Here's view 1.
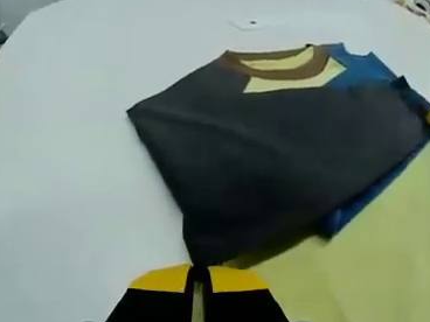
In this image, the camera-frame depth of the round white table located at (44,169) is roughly 16.5 cm.
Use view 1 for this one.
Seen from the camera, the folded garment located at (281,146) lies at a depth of 17.4 cm.
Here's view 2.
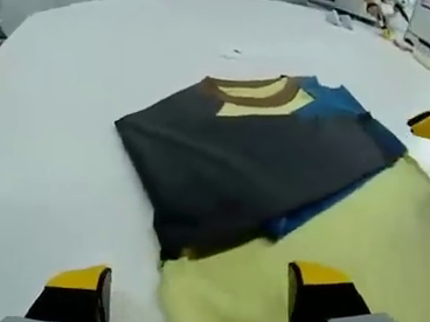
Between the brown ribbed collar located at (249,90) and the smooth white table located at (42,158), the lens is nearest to the smooth white table.
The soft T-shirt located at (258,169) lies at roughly 21.0 cm from the camera.
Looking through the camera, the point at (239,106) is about 27.6 cm away.
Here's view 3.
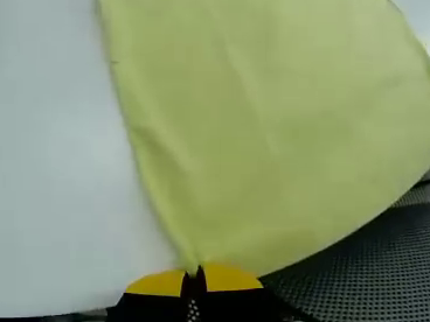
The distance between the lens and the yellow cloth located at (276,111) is 15.2 cm.
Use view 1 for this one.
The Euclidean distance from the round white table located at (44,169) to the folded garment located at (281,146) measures 18.7 cm.
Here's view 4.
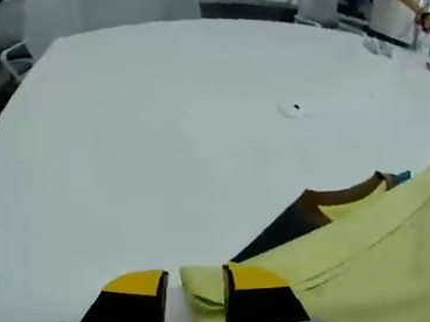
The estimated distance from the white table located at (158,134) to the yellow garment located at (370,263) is 26.6 cm.
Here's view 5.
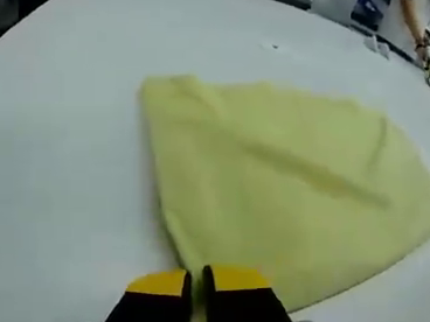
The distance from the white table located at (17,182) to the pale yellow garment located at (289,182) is 19.7 cm.
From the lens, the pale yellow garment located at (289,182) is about 17.7 cm away.
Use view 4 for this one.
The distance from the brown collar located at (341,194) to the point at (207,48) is 43.7 cm.
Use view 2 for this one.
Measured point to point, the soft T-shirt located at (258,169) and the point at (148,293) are 13.2 cm apart.
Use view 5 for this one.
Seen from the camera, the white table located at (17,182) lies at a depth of 13.3 cm.
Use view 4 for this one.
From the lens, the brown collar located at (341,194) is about 23.6 cm away.
